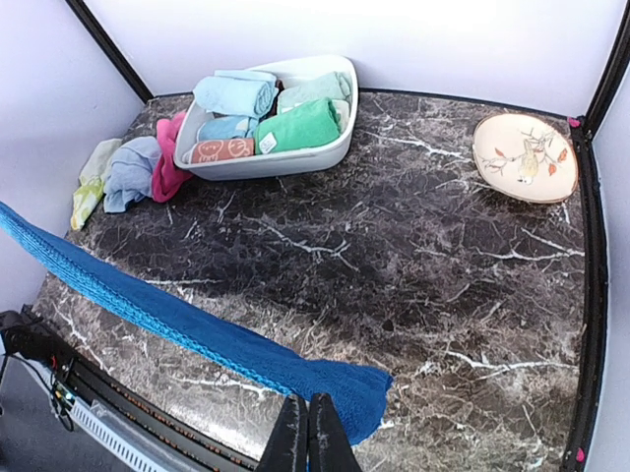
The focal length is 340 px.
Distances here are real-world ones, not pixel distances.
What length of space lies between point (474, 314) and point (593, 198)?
0.311 m

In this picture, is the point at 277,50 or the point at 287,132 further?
the point at 277,50

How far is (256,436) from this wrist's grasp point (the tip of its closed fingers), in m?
0.400

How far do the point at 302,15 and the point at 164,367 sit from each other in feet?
2.264

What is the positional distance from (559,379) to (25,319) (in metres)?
1.105

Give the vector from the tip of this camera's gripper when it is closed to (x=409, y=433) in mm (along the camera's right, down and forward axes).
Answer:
(132, 200, 275)

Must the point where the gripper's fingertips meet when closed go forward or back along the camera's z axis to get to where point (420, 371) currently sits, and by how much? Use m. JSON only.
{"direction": "forward", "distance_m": 0.309}

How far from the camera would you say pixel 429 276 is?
0.458 metres

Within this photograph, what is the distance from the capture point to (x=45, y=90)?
0.629 m

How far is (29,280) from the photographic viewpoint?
67.0 cm

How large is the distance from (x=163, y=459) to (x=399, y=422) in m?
0.363

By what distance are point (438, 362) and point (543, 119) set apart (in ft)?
1.668

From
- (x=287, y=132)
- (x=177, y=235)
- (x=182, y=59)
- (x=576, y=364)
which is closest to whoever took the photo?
(x=576, y=364)

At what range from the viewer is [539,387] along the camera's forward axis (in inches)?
13.47

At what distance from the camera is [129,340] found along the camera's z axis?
0.537 m

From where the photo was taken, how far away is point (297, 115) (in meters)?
0.545

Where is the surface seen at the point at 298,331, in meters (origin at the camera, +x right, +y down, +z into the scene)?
(-0.010, 0.137, 0.472)

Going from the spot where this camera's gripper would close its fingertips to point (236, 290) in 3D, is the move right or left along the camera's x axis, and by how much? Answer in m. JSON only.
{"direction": "left", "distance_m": 0.111}

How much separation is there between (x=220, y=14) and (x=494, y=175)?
633mm

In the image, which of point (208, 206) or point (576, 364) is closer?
point (576, 364)

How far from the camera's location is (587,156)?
0.464 meters

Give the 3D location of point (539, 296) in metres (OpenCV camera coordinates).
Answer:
(0.333, 0.085, 0.396)

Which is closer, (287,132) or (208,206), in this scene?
(287,132)

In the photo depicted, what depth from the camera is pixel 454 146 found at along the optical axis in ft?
1.793

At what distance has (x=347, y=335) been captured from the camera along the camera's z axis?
0.451 metres

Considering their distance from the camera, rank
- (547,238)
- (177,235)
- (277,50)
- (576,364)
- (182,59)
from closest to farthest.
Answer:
(576,364) → (547,238) → (177,235) → (277,50) → (182,59)

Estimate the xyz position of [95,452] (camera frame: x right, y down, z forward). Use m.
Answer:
(-0.382, 0.393, 0.443)
